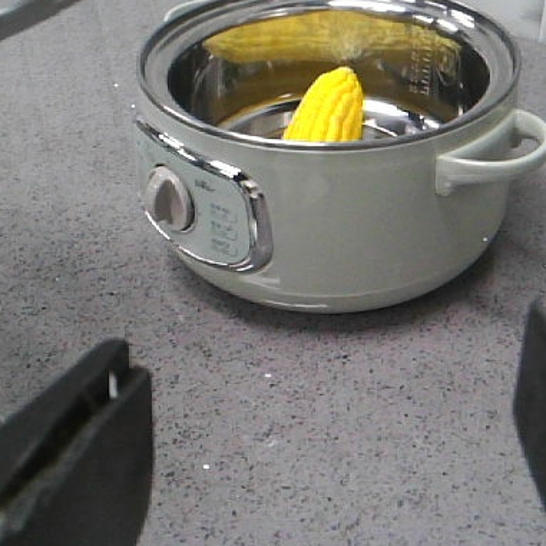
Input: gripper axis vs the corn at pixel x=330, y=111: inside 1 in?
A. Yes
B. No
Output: B
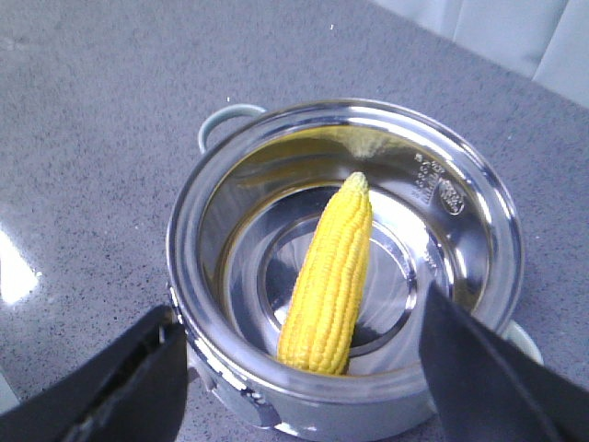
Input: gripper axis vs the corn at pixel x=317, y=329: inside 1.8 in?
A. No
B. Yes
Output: A
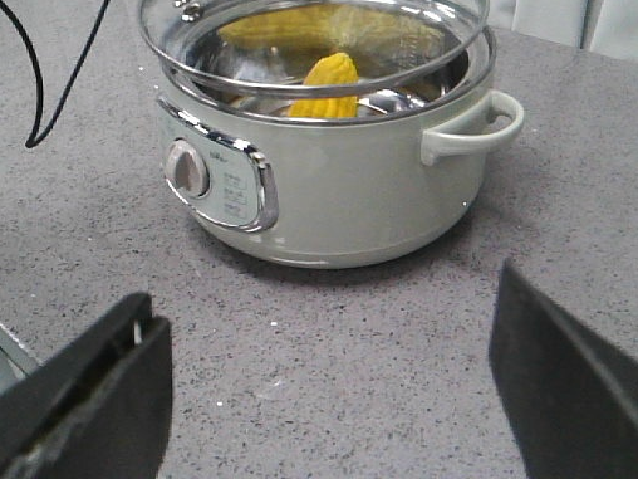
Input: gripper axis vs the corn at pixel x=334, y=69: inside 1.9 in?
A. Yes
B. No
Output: A
